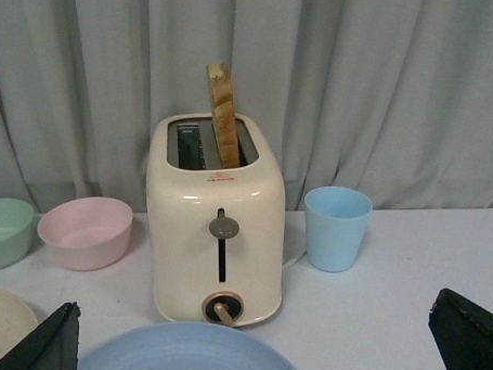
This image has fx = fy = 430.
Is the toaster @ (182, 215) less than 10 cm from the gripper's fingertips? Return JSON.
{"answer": false}
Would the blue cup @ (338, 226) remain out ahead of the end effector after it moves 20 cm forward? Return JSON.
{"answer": true}
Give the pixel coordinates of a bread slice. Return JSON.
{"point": [222, 106]}
